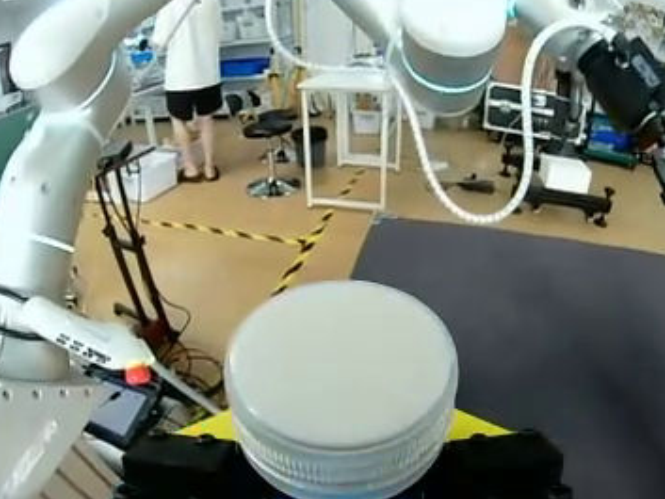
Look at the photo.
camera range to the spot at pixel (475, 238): 1.8 feet
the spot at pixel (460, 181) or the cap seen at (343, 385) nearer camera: the cap seen at (343, 385)
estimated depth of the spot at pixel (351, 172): 9.1 feet
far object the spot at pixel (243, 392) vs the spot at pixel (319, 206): the spot at pixel (319, 206)
